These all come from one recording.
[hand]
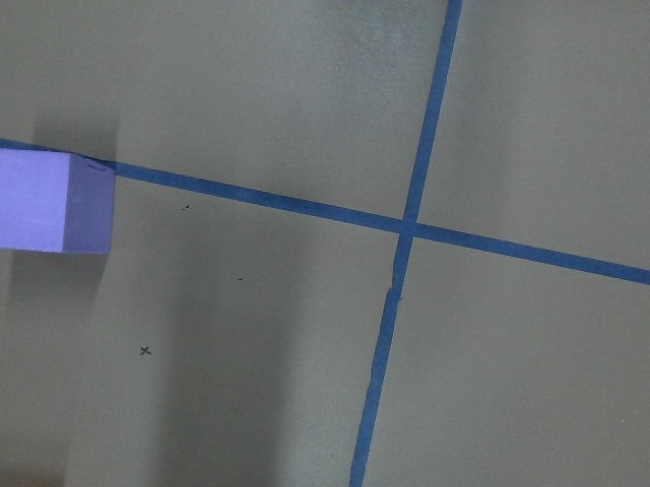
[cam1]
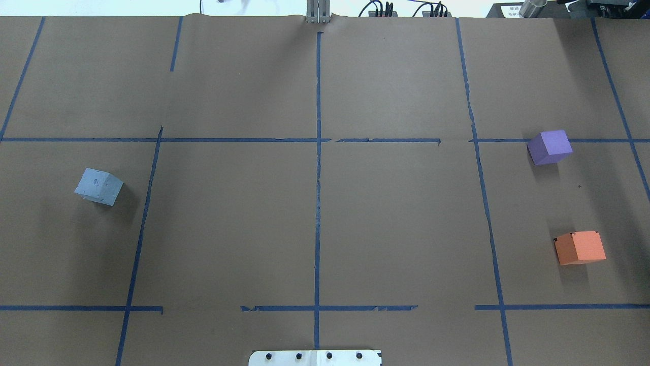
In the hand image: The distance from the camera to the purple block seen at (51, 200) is 0.278m.
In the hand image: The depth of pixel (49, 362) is 0.336m.
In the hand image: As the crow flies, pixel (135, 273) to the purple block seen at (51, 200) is 0.080m.
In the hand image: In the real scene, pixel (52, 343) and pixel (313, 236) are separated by 0.202m, point to point.
